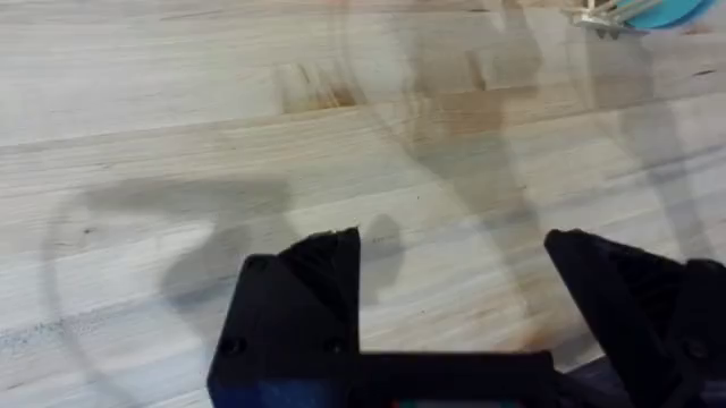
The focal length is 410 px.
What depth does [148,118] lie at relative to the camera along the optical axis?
13.81 inches

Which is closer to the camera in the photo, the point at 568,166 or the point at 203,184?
the point at 203,184

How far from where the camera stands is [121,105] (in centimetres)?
34.4

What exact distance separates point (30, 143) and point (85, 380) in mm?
193

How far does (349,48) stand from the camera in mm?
417

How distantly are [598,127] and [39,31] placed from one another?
0.605 meters

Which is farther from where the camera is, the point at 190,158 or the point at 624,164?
the point at 624,164

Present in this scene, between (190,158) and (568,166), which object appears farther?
(568,166)

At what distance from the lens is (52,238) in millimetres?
325

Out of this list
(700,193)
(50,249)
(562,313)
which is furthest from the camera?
(700,193)

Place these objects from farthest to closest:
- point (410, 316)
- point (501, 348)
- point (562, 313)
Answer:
point (562, 313)
point (501, 348)
point (410, 316)

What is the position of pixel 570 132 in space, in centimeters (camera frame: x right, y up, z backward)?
(26.6, 9.6, -52.3)

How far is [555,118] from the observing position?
514 mm

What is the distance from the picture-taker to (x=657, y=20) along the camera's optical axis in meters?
0.501

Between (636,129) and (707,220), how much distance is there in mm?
198

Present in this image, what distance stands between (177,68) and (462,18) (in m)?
0.309

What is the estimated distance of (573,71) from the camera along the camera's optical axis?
1.728 feet

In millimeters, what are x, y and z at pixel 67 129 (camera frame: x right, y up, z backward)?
(-233, 63, -330)

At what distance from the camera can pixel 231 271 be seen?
374mm

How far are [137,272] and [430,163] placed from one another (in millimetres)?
301

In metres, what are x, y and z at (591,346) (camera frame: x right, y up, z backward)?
(0.299, -0.178, -0.533)

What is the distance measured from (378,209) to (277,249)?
0.364 ft

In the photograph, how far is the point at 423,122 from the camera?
1.466 feet
